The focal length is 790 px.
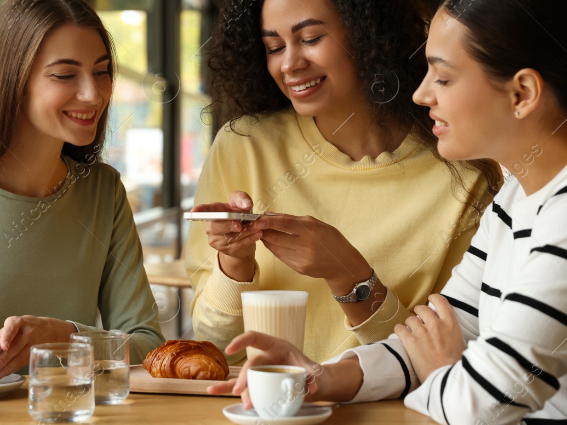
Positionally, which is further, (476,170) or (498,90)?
(476,170)

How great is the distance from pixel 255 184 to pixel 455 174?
0.48m

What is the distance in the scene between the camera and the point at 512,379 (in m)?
1.05

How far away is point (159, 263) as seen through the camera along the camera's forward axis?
4154 mm

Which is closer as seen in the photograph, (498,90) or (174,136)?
(498,90)

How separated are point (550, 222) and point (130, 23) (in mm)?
4350

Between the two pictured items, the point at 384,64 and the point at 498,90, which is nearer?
the point at 498,90

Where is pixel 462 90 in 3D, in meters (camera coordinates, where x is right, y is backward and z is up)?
(0.30, -1.31, 0.20)

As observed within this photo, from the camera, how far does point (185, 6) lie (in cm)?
704

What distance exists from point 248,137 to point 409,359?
855 millimetres

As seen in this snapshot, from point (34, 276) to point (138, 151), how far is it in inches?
140

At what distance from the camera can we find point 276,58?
6.15ft

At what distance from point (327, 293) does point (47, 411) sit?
2.87ft

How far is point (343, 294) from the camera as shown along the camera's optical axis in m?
1.62

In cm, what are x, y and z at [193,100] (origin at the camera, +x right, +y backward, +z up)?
(-79, -682, 97)

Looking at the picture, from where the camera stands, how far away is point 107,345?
46.7 inches

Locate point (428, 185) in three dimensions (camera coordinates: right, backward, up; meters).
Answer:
(0.34, -1.87, 0.06)

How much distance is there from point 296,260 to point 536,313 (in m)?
0.61

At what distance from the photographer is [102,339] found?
118cm

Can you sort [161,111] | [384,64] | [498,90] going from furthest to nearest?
[161,111] > [384,64] > [498,90]

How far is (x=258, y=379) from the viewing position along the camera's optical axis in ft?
3.47

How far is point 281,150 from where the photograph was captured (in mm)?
1994

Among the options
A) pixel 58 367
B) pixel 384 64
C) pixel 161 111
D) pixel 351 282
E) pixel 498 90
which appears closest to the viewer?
pixel 58 367
